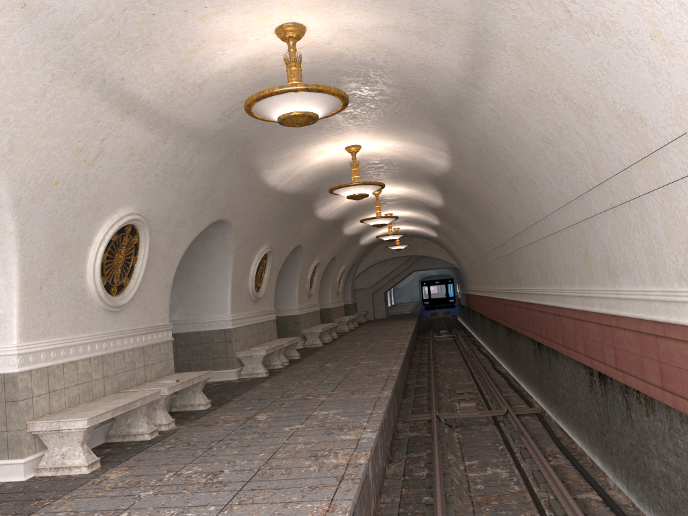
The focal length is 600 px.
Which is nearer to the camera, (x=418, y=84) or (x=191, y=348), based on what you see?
(x=418, y=84)

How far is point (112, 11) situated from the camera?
4604mm

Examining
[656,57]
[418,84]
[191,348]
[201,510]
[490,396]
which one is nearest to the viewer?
[656,57]

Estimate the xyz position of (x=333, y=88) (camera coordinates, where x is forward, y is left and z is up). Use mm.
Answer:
(5383, 94, 1533)

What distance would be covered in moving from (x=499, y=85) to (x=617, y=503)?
4.48m

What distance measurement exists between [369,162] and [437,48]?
6.27 meters

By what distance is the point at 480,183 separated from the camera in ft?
33.5

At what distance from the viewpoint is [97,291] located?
6724 millimetres

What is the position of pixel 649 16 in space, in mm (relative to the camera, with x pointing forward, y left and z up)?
(3229, -1655, 1309)

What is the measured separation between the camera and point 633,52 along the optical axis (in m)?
3.59

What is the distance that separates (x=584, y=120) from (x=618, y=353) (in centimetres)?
245

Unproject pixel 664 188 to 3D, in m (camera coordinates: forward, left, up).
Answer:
(4.14, -2.23, 0.48)

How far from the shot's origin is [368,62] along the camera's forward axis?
21.7 feet

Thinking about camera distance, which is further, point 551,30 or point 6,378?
point 6,378

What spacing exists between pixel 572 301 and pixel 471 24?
4068 millimetres

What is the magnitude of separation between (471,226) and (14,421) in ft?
38.9

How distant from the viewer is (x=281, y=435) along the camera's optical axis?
625 centimetres

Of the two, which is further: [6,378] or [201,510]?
[6,378]

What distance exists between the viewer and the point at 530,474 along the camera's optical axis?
7441 mm

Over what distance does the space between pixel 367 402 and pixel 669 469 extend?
3.57 meters

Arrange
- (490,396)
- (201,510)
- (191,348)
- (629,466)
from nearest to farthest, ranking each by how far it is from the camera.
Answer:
(201,510)
(629,466)
(191,348)
(490,396)

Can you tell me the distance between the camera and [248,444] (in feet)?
19.7

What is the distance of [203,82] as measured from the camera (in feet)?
20.7
